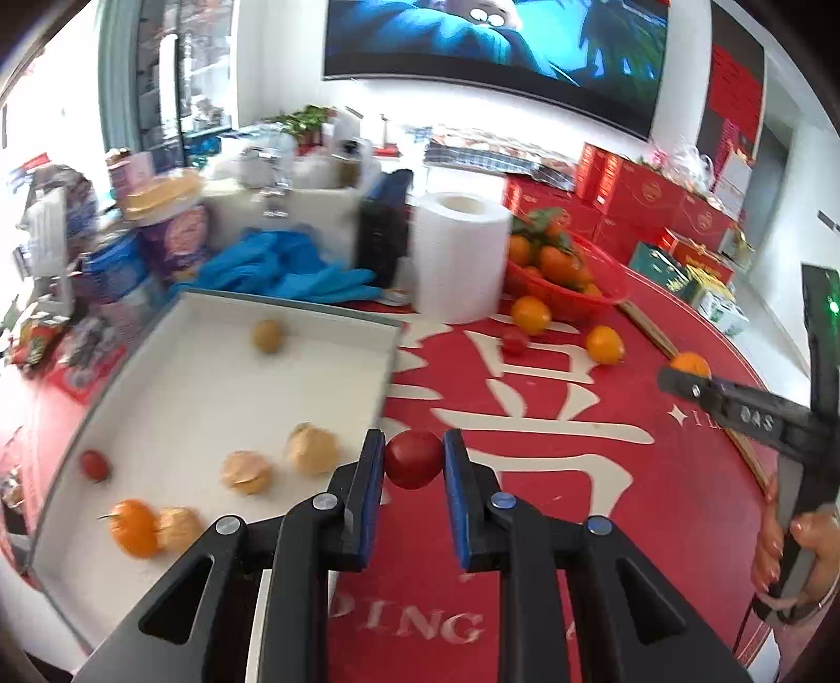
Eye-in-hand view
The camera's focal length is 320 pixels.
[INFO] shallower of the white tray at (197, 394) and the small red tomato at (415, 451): The small red tomato
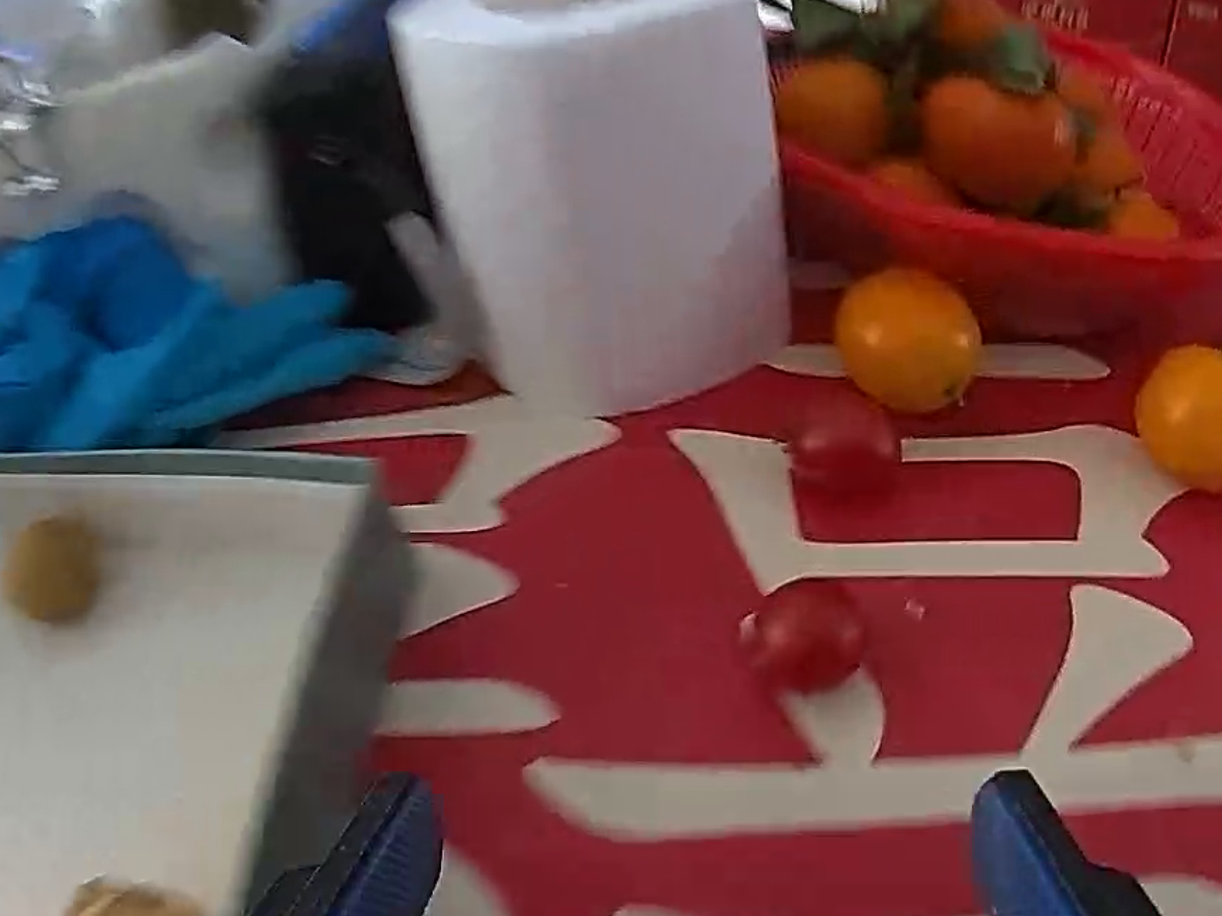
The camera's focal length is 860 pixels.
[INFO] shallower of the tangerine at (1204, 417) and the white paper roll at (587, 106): The white paper roll
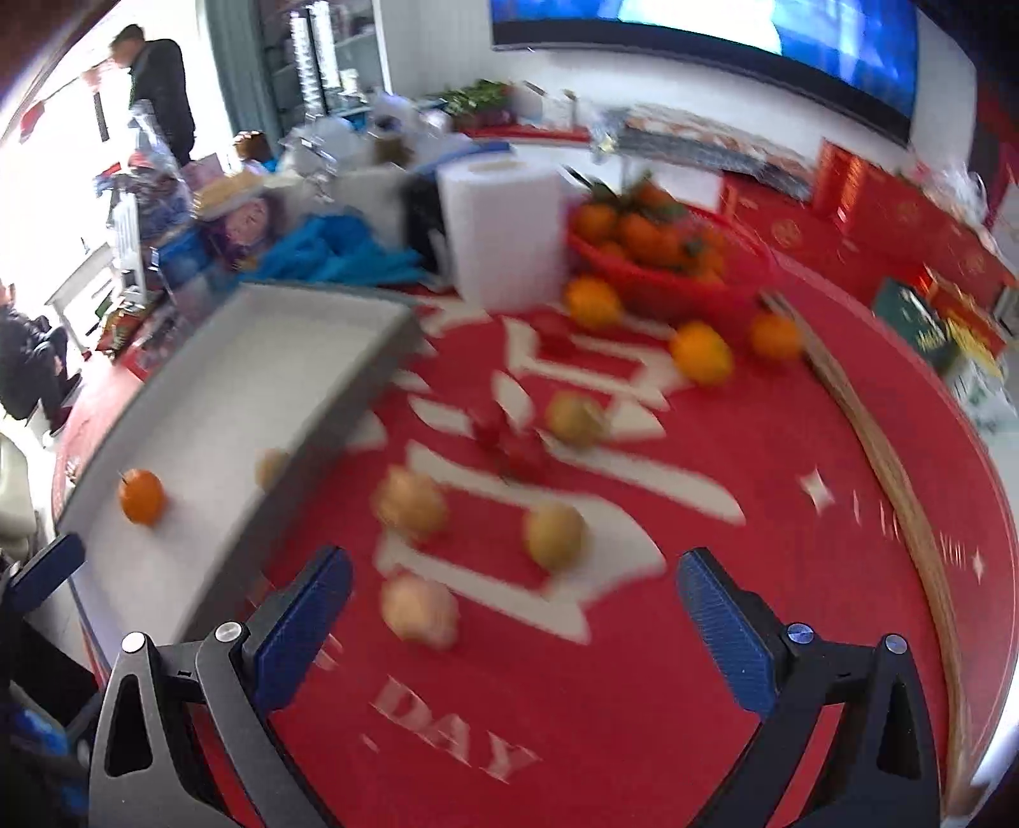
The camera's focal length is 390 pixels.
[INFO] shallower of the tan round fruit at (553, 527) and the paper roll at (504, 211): The tan round fruit
